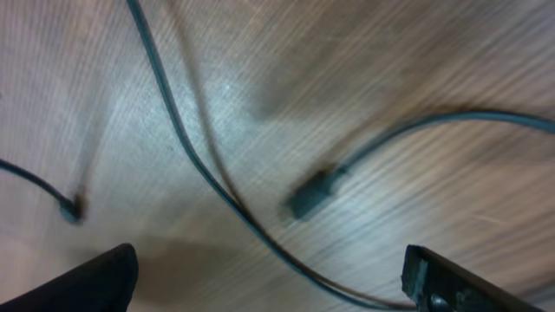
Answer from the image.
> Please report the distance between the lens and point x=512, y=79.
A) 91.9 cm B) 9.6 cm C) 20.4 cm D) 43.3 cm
B
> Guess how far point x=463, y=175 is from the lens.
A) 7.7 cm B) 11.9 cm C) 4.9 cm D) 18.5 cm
B
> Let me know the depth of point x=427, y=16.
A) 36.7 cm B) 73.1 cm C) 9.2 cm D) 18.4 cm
C
